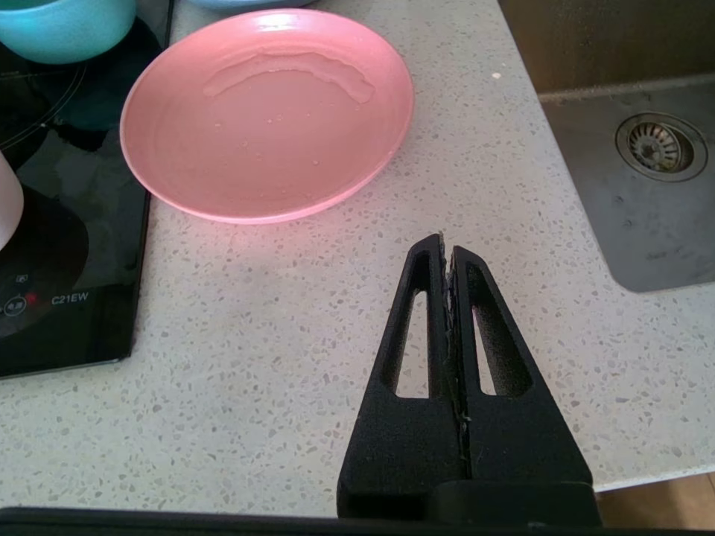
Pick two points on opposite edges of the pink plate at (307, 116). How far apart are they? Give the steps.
True size ~ 20.0 cm
Endpoints: (122, 116), (411, 116)
Size in pixels = 411 - 122 = 289 px
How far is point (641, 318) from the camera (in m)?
0.283
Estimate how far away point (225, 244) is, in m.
0.311
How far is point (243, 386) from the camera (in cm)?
27.0
